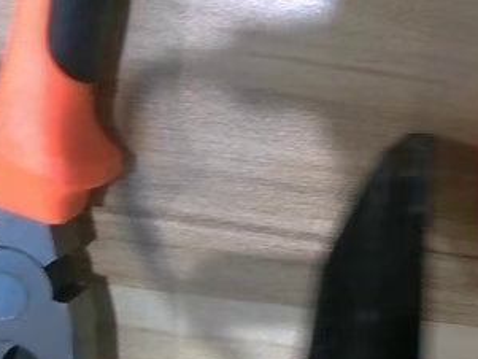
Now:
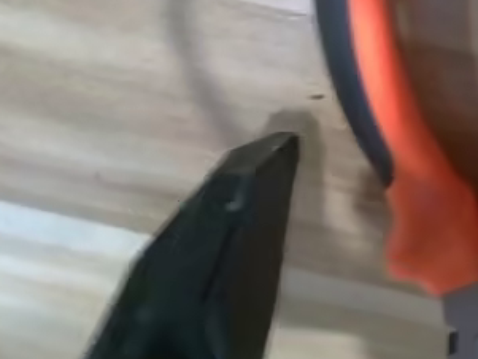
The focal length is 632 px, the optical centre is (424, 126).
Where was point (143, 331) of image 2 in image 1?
on the gripper
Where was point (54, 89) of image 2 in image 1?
out of view
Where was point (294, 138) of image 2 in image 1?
out of view
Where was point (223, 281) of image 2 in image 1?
on the gripper
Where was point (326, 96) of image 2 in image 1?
out of view
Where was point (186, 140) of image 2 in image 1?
out of view
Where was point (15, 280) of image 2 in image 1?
out of view
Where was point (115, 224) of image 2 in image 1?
out of view
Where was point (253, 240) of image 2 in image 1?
on the gripper
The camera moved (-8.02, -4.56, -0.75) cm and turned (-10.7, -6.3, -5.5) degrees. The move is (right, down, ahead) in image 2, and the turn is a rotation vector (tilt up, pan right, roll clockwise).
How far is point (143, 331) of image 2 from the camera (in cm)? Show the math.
Match in image 1: it moves with the camera, so can't triangulate
Depth ≈ 7.4 cm
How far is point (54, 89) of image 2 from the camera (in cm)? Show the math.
Match in image 1: out of view, so can't triangulate
Depth ≈ 13.3 cm
